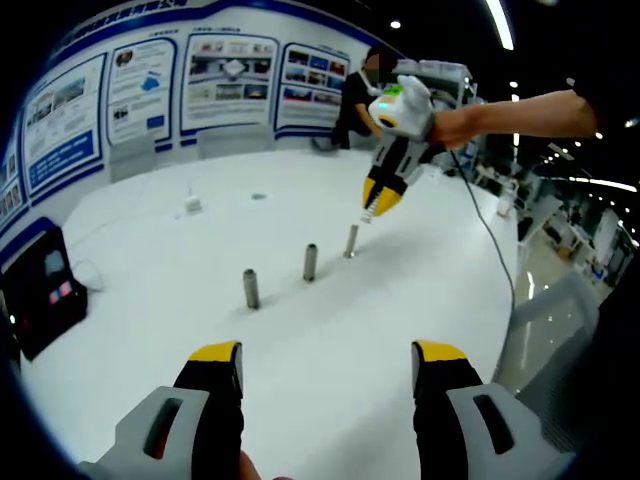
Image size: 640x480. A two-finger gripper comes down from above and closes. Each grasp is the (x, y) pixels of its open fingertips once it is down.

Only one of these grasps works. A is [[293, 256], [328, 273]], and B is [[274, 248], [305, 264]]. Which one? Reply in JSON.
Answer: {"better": "A", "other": "finger_hits_object"}

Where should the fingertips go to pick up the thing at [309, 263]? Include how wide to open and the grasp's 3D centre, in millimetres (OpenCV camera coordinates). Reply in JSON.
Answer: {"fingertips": [[296, 263], [323, 266]], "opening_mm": 36, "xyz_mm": [-18, 26, 283]}

